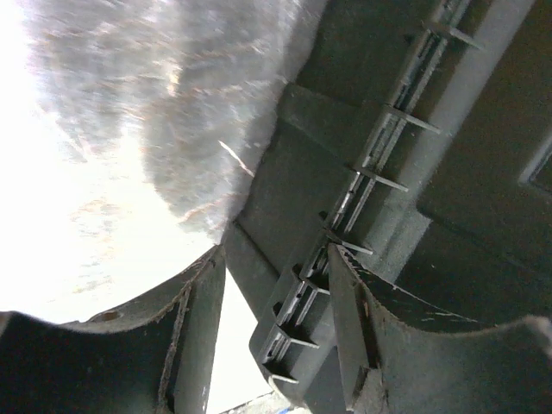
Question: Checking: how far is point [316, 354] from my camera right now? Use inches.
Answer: Looks like 6.8 in.

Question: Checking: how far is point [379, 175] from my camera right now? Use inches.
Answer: Looks like 5.5 in.

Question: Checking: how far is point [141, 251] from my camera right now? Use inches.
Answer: Looks like 9.0 in.

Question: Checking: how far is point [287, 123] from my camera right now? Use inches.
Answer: Looks like 8.6 in.

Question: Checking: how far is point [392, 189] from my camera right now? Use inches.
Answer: Looks like 5.5 in.

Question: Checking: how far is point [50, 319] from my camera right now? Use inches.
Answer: Looks like 8.6 in.

